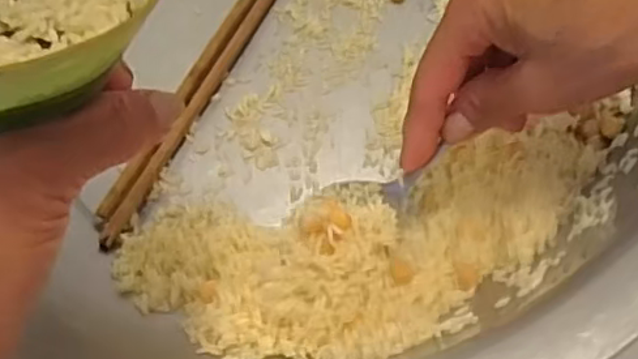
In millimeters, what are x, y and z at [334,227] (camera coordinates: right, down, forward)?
(7, 19, 291)

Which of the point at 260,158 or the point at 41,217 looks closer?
the point at 41,217

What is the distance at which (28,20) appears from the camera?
0.18m

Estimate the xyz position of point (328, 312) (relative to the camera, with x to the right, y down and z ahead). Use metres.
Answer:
(0.004, 0.052, 0.292)

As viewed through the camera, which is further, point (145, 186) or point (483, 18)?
point (145, 186)

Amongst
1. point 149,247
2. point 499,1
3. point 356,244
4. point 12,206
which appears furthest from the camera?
point 149,247

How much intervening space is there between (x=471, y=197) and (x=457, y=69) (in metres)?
0.08

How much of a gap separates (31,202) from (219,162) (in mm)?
197

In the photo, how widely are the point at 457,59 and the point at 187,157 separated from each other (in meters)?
0.16

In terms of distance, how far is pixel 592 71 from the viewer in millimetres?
232

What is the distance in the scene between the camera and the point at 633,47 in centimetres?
22.1

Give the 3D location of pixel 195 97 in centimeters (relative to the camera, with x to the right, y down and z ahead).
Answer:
(-6.4, -4.3, 38.3)

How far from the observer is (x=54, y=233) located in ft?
0.61

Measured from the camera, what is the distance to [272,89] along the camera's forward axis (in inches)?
15.32

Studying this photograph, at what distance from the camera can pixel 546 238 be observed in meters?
0.29

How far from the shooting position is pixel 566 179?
12.10 inches

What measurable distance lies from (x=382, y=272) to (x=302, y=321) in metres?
0.04

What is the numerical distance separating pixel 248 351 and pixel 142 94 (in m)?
0.13

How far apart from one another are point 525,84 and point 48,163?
0.511ft

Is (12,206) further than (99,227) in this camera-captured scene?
No

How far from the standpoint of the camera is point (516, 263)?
296mm

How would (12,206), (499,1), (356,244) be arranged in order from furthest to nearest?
(356,244), (499,1), (12,206)

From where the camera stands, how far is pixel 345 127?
37.8 cm
